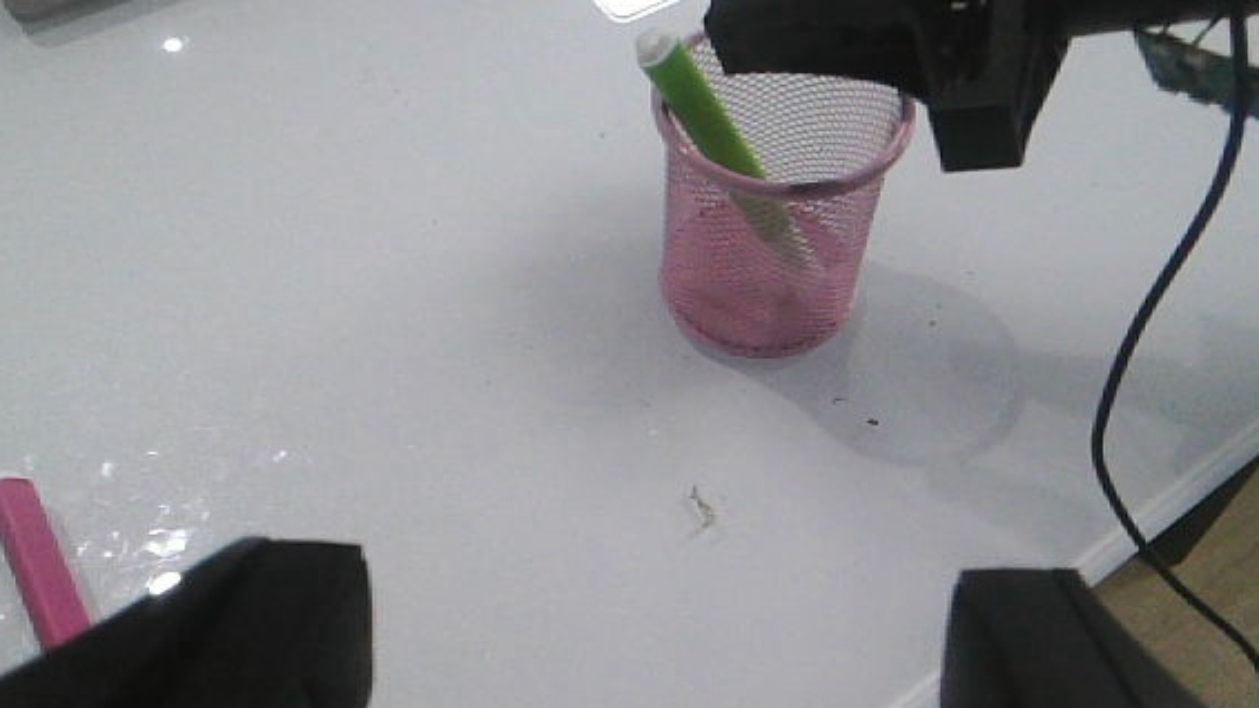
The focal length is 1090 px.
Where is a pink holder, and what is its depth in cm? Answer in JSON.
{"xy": [760, 259], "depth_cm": 38.3}
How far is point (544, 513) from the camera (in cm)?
39.2
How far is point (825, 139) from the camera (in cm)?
41.5
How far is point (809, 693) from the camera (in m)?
0.359
